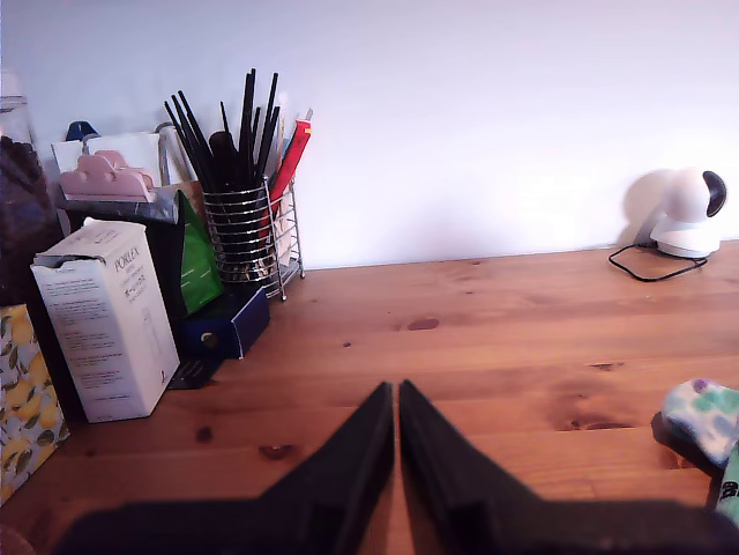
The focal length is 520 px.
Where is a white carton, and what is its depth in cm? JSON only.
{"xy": [111, 319], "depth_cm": 44.1}
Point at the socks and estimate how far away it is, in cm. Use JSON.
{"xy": [702, 420], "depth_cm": 36.3}
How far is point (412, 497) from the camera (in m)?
0.106
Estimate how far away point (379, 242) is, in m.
0.809
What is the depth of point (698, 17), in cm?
67.8
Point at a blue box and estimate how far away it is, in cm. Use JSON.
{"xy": [225, 324], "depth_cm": 56.0}
